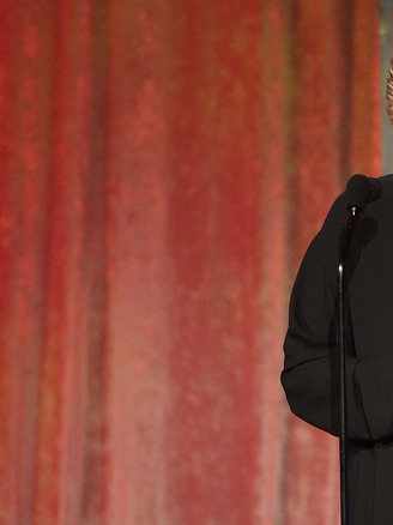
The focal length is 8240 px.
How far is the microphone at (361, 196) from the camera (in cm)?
1126.4
